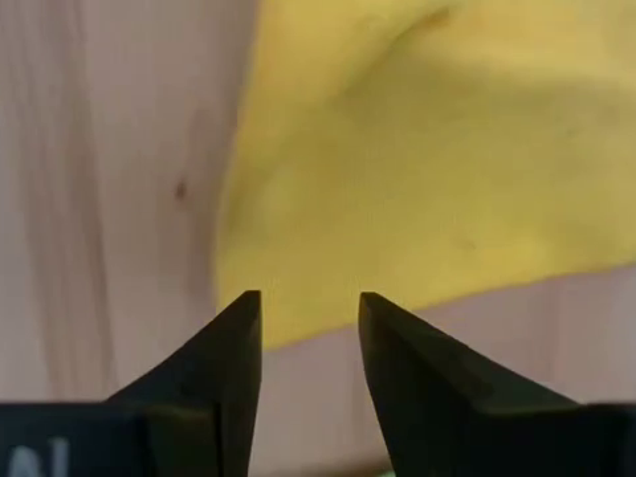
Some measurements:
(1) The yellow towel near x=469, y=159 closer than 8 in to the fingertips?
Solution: yes
